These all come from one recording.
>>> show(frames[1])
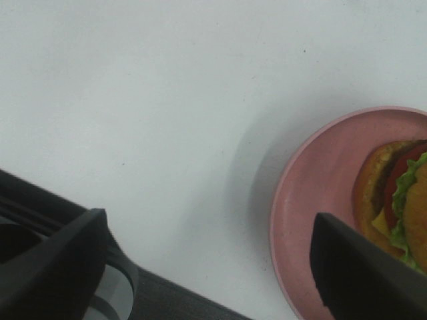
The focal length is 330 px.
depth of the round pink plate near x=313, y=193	280 mm
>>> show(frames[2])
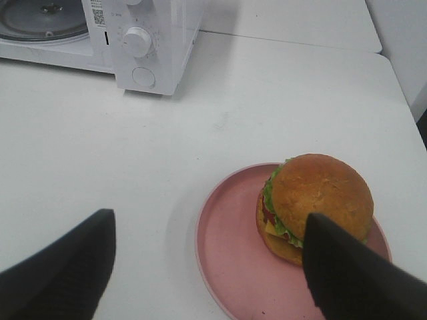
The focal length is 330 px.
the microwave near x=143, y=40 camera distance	446 mm
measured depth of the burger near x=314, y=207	289 mm
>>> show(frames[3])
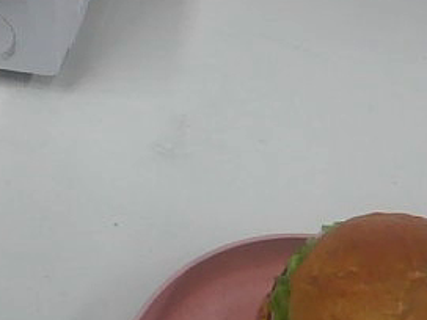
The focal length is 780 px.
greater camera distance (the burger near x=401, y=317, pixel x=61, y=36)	pixel x=61, y=36
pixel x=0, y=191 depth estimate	464 mm
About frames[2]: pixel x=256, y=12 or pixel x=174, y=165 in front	pixel x=174, y=165
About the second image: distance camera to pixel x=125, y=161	450 mm
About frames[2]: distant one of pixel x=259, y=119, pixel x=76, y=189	pixel x=259, y=119
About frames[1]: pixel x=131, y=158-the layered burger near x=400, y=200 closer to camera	the layered burger near x=400, y=200
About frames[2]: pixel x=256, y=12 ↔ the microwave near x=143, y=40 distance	397 mm
